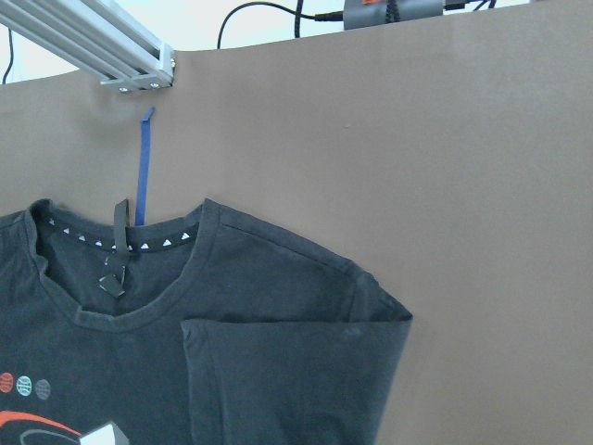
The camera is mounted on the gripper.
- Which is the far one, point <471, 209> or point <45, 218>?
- My answer is point <45, 218>.
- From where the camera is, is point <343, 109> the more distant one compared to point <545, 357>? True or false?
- true
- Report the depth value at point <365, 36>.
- 33.4 cm, roughly.
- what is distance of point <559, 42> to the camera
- Point <559, 42> sits about 29.1 cm away.
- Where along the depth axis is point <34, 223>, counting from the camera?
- 40.2 cm from the camera.
